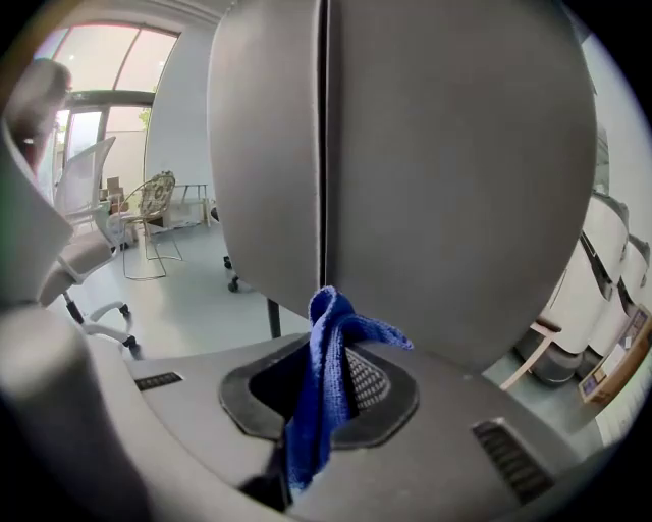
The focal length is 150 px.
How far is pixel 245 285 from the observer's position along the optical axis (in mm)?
979

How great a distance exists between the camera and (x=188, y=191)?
251.3cm

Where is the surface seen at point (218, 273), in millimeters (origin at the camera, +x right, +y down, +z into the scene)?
(-845, 118, 1067)

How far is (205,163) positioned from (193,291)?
3548mm

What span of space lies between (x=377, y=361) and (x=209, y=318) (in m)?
0.91

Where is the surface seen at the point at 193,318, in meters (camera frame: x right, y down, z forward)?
(-0.700, 0.316, 0.633)

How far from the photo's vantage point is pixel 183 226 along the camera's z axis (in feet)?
7.67

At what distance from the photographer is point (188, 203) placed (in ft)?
7.46

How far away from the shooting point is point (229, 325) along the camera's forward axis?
0.66 metres

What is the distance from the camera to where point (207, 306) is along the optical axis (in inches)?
29.04

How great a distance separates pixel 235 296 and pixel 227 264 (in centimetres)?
42.4

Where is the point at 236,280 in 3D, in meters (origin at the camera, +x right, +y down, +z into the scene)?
(-0.569, 0.142, 0.901)

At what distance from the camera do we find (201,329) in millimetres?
589

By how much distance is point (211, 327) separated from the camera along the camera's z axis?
2.032 ft

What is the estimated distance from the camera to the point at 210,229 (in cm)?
228.1
